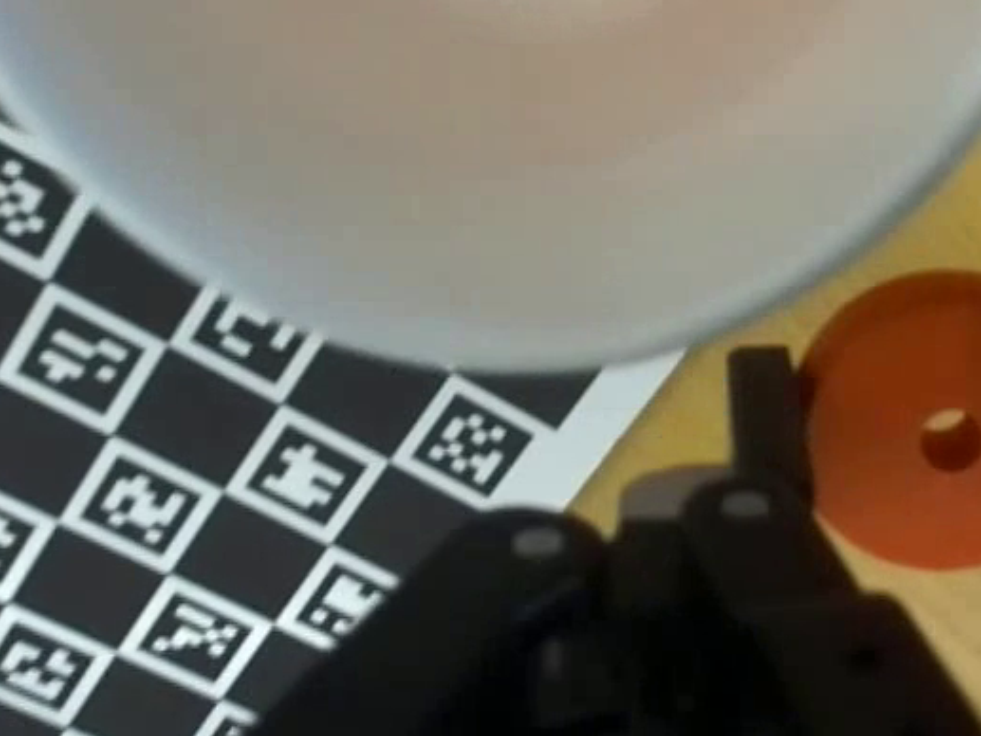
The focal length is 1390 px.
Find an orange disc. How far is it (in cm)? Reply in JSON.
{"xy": [881, 478], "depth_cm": 16.7}
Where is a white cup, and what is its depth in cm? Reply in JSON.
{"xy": [202, 128], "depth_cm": 12.2}
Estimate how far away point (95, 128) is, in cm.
11.1
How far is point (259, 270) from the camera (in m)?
0.11
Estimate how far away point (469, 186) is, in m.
0.14
